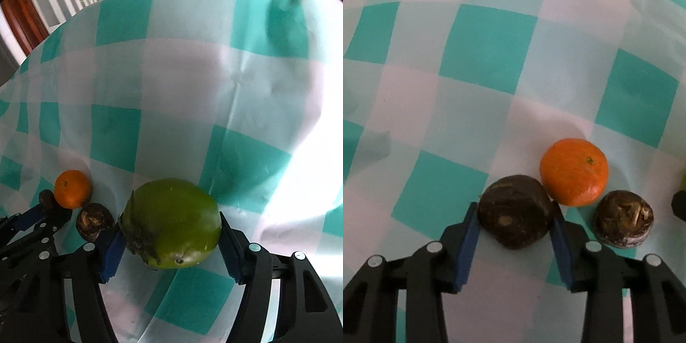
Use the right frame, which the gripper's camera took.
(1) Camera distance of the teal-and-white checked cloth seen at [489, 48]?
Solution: 101 millimetres
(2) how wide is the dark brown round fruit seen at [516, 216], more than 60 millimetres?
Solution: no
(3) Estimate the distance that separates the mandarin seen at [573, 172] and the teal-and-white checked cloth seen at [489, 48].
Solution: 80 millimetres
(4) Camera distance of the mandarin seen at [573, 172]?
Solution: 102 millimetres
